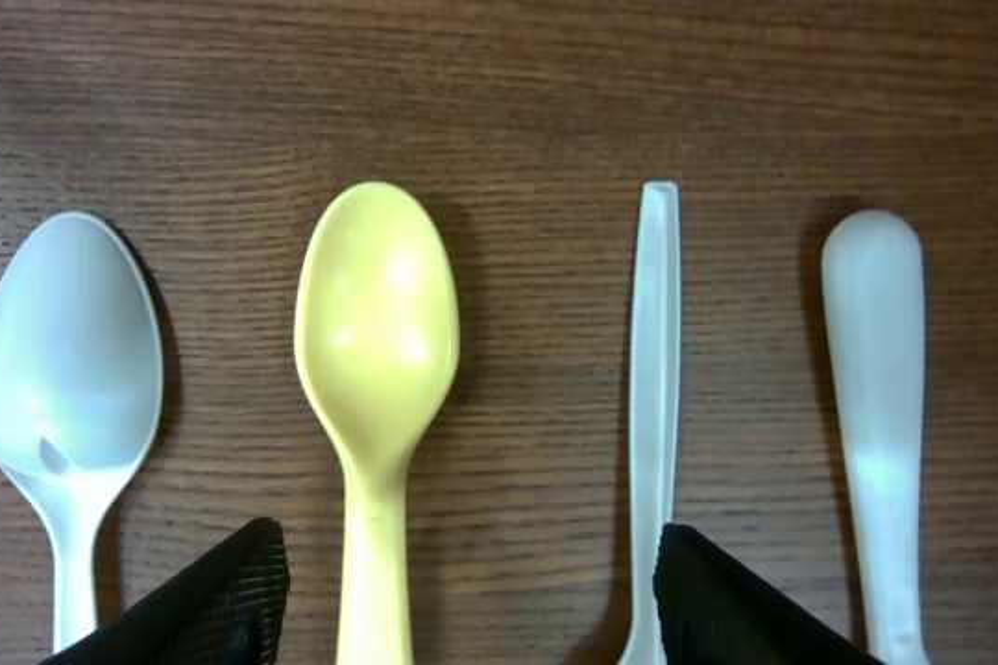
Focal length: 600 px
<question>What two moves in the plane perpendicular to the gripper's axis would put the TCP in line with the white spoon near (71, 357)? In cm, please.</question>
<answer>left 8.2, up 1.5</answer>
